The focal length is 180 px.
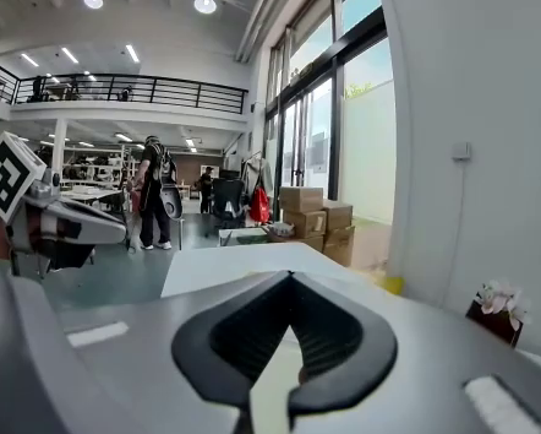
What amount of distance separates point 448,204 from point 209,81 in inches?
223.98

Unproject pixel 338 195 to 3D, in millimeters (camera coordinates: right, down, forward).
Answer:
(724, -216, 1876)

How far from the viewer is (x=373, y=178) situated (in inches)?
56.04

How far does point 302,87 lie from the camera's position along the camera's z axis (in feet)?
7.582

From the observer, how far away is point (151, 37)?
325.5cm

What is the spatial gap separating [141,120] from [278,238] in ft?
16.438

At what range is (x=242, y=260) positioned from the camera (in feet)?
2.357

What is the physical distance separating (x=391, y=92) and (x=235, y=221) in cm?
289.1

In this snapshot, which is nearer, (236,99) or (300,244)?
(300,244)

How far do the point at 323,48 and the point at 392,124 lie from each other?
1.745 meters

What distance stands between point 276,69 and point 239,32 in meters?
2.085

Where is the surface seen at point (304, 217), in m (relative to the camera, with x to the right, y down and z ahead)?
(0.225, 0.007, 1.230)

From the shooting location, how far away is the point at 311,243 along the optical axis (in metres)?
1.286

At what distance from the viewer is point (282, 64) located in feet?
9.920

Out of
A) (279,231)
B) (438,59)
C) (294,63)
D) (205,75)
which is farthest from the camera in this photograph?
(205,75)

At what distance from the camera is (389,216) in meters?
1.303

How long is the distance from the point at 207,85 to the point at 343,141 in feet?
14.577

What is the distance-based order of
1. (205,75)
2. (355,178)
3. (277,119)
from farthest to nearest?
(205,75) → (277,119) → (355,178)

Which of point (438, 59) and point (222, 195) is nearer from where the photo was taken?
point (438, 59)

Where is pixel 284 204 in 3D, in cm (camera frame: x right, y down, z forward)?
(10.2, -9.3, 134.7)

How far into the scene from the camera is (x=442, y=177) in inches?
26.12

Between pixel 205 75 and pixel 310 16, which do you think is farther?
pixel 205 75

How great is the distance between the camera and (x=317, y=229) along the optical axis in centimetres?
130.1
